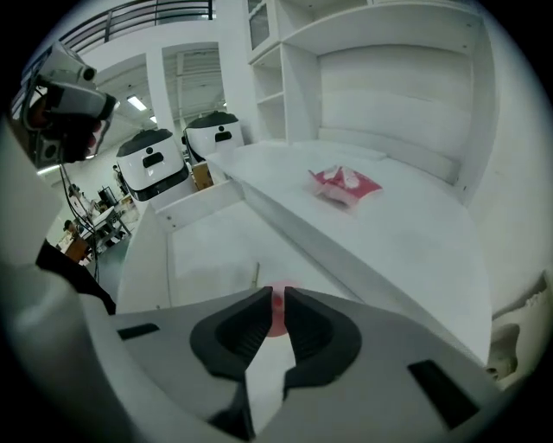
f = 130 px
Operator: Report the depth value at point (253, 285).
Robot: approx. 22 cm
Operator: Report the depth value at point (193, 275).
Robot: approx. 24 cm
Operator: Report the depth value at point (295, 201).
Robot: approx. 18 cm
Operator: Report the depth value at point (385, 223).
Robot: approx. 13 cm
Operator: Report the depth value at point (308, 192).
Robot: approx. 20 cm
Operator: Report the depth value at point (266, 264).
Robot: approx. 25 cm
